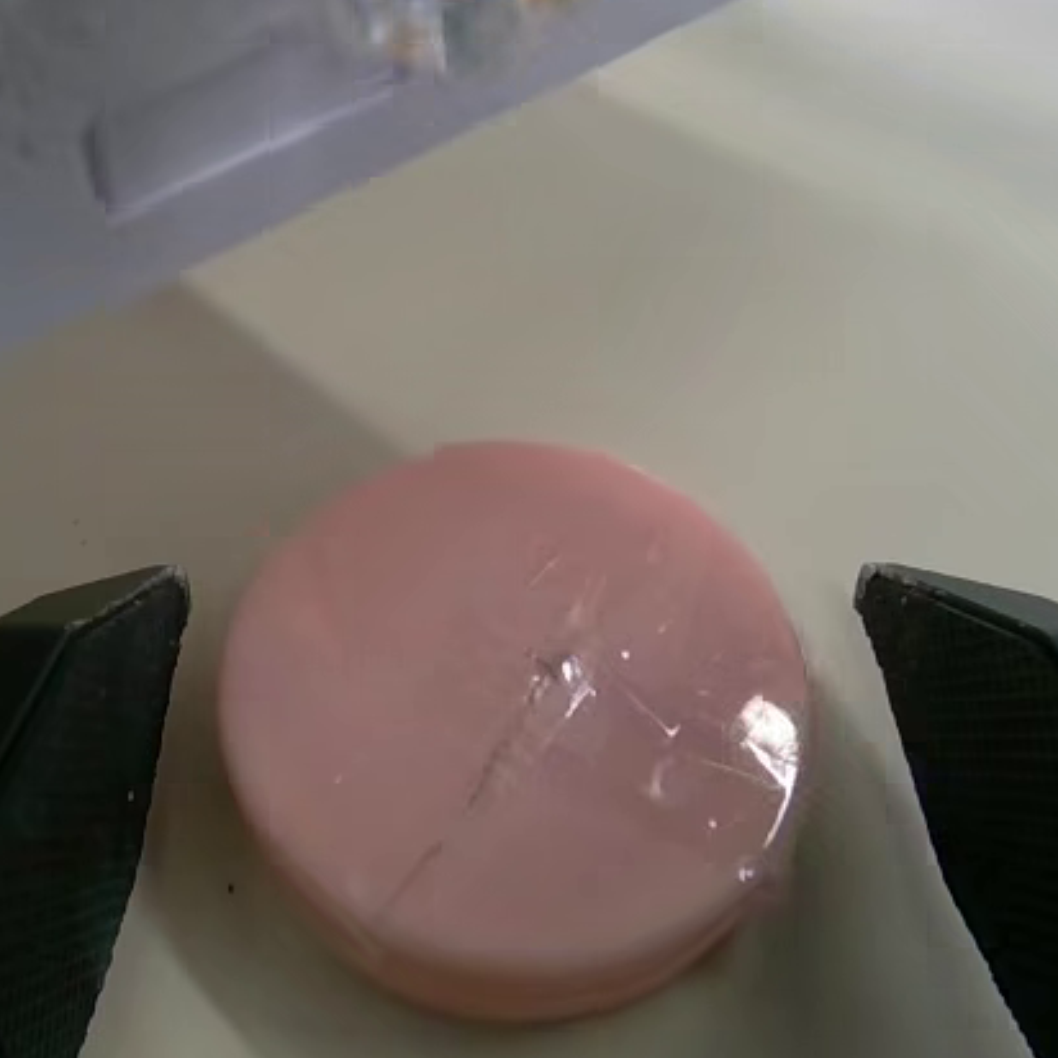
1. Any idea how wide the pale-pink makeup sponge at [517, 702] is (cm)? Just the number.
5.0
